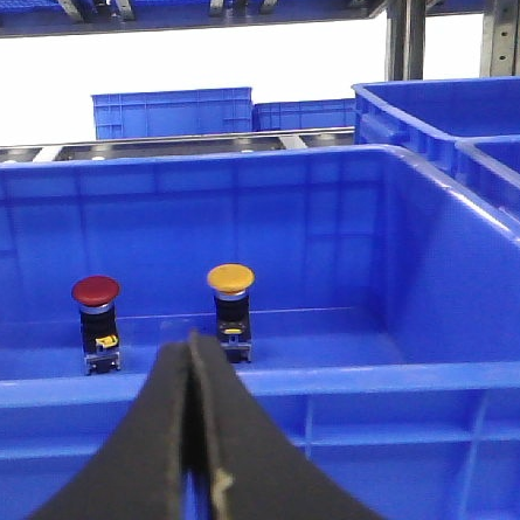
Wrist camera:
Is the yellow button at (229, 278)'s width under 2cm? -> Nope.
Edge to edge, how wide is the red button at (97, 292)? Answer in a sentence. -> The red button at (97, 292) is roughly 4cm across.
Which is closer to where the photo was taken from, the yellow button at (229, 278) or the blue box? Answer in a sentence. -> Of the yellow button at (229, 278) and the blue box, the lower depth value goes to the blue box.
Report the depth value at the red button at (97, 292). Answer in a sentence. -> The depth of the red button at (97, 292) is 46cm.
